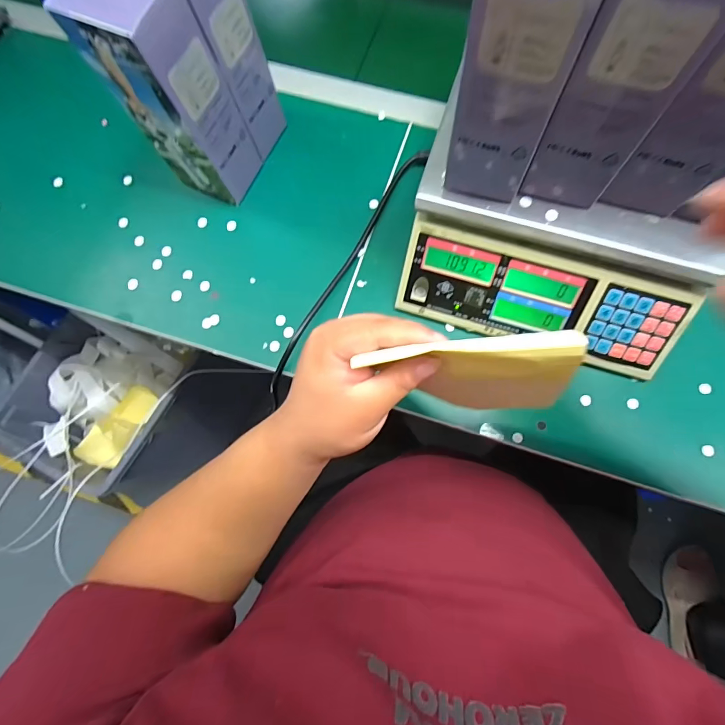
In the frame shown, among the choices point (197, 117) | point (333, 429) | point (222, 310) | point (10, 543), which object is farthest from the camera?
point (10, 543)

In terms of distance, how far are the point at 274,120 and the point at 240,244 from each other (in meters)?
0.156

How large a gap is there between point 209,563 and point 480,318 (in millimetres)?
330

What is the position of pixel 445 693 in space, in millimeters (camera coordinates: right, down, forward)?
(47, 183, 217)

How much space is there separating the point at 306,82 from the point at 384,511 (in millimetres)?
516

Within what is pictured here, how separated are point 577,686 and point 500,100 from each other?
360mm

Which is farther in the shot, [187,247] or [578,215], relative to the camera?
[187,247]

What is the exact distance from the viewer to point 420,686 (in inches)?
8.57

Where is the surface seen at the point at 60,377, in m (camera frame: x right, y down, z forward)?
(-0.548, 0.024, 0.754)

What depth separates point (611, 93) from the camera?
232mm

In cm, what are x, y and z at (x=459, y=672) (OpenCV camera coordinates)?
(5.8, 18.0, 22.8)

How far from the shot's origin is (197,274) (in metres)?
0.459

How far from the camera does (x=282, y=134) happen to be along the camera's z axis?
48.6cm

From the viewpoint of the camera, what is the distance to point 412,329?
240 millimetres

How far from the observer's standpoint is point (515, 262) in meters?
0.364

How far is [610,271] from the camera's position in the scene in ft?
1.113

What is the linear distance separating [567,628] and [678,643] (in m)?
1.022

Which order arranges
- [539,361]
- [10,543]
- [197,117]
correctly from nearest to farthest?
[539,361] < [197,117] < [10,543]

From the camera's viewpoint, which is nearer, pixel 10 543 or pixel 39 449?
pixel 10 543

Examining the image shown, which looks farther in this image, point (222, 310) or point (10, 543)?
point (10, 543)

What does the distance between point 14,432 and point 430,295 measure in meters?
0.774

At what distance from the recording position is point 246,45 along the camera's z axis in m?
0.386

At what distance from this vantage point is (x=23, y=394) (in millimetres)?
734
